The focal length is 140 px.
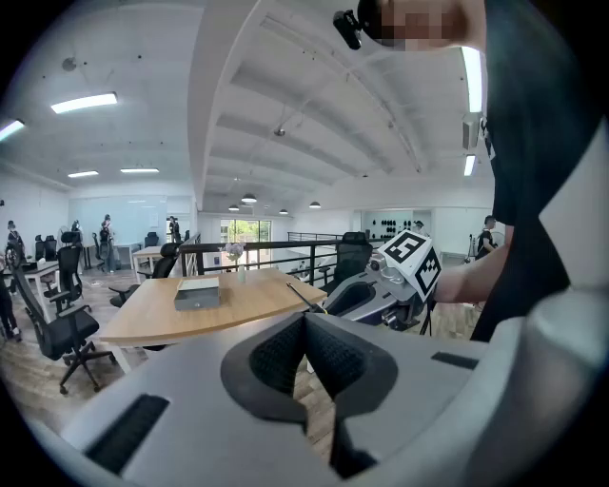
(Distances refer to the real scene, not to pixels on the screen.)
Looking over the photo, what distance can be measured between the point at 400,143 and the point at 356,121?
1.477 metres

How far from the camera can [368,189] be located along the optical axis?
5560 mm

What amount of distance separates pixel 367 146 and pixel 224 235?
6603 mm

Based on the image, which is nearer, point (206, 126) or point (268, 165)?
point (206, 126)

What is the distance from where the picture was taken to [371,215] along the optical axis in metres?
6.481

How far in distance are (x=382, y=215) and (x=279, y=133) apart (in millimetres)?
5748

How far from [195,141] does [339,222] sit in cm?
604.3

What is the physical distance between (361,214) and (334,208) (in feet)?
4.193

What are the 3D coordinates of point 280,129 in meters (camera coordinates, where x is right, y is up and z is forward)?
(-0.432, 2.020, 2.160)

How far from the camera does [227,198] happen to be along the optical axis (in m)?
6.362

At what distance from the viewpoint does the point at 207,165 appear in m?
4.331

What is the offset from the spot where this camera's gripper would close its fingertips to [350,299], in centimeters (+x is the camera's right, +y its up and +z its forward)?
(7.0, -4.2, 11.6)

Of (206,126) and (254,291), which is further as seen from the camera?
(206,126)

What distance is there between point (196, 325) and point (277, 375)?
2.217 ft

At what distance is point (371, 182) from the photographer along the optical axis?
5457 mm

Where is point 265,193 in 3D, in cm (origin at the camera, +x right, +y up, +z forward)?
(-193.5, 241.3, 670.7)

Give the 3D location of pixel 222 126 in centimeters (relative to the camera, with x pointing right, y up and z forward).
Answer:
(-198.9, 282.9, 261.9)

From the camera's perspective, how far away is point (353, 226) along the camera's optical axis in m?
6.410

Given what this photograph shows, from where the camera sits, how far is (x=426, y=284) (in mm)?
161

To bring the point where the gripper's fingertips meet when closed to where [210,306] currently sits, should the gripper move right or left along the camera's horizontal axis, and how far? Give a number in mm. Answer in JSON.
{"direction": "left", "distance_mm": 507}

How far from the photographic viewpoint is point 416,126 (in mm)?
2177

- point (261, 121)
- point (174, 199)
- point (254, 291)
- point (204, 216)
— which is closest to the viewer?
point (254, 291)

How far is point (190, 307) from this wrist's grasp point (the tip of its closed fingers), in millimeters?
813

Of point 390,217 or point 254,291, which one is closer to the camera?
point 254,291

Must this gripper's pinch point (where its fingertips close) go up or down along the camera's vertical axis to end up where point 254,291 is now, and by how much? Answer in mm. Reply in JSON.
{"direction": "down", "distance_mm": 277}

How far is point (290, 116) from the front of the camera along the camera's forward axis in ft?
7.085

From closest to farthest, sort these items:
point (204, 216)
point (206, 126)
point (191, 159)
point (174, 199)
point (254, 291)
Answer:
point (254, 291) < point (206, 126) < point (191, 159) < point (174, 199) < point (204, 216)
